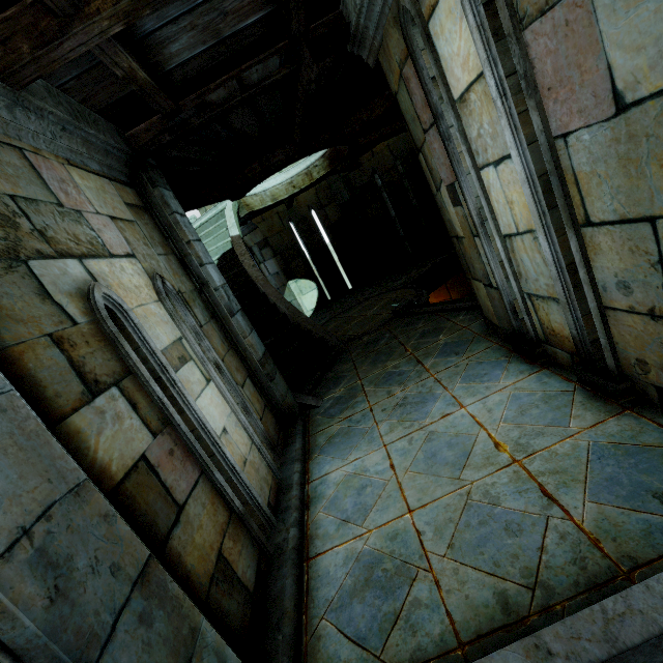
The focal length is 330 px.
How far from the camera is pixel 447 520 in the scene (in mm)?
2467

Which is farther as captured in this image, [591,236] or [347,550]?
[347,550]

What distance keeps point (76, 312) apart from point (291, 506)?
2.46m

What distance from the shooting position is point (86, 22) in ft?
6.98

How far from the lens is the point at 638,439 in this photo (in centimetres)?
232

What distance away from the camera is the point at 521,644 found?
60.9 inches

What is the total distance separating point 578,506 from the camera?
2.12m

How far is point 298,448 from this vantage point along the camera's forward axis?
4.15m

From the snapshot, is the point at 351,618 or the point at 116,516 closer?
the point at 116,516

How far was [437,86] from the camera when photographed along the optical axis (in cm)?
313

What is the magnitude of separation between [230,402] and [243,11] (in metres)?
3.77

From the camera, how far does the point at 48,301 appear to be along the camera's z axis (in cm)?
193

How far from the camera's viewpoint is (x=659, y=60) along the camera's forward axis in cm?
146

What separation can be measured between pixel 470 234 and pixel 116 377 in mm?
3733

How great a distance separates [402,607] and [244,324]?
3.59m

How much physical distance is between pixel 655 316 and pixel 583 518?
1339 mm

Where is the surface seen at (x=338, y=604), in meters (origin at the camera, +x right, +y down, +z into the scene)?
(0.05, 1.89, 2.29)

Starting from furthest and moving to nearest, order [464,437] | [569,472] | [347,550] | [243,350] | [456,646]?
[243,350]
[464,437]
[347,550]
[569,472]
[456,646]

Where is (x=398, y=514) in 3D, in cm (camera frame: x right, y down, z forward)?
(55, 150, 272)

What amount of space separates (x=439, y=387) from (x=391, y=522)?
73.3 inches

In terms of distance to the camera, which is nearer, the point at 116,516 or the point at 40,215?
the point at 116,516

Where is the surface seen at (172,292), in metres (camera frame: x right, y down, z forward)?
(-1.65, -0.40, 3.44)

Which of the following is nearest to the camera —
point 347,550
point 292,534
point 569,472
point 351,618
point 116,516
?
point 116,516
